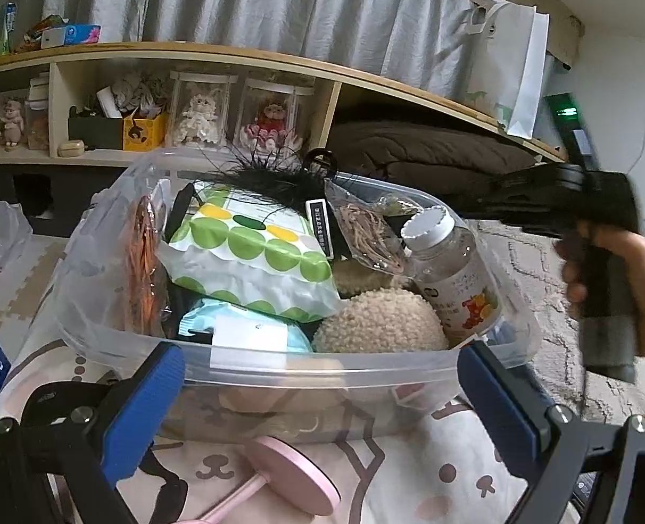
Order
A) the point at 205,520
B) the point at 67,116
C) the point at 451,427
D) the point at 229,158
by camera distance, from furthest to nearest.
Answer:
the point at 67,116 > the point at 451,427 > the point at 229,158 > the point at 205,520

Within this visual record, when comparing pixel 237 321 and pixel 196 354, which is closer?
pixel 196 354

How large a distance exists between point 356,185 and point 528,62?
2.282 ft

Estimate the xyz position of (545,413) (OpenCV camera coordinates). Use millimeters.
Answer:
(59, 41, 65)

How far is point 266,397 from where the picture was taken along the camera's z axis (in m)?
0.210

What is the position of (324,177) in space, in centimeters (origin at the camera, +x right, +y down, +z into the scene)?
(0.3, -9.0, 34.2)

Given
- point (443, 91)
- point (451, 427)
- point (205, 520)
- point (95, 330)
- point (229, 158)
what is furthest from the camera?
point (443, 91)

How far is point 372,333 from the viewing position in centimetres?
22.5

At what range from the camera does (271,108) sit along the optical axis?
75.6cm

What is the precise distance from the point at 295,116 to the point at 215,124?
7.99 inches

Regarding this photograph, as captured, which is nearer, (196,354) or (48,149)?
(196,354)

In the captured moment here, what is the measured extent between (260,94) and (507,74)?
2.179 ft

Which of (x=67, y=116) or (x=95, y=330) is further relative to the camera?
(x=67, y=116)

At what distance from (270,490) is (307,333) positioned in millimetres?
167

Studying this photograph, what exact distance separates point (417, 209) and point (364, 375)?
210mm

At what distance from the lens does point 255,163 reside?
322mm

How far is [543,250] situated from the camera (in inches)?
23.51

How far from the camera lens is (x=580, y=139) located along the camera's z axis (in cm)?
16.9

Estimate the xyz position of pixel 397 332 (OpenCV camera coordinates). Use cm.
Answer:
(5.4, 5.1, 22.7)

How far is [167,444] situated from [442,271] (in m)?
0.302

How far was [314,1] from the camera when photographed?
753mm

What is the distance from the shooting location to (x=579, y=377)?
1.195ft

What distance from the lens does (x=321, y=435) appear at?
0.301m
